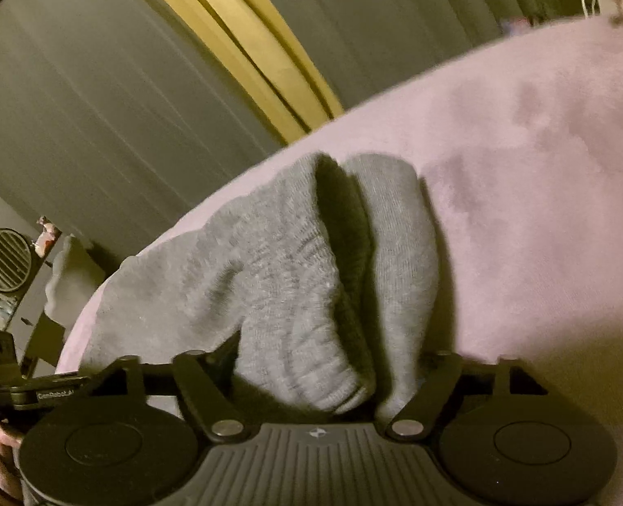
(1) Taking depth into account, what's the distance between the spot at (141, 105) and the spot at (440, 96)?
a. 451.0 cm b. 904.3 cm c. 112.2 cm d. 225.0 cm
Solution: c. 112.2 cm
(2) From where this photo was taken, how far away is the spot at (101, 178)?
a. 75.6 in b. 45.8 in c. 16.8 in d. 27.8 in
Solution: b. 45.8 in
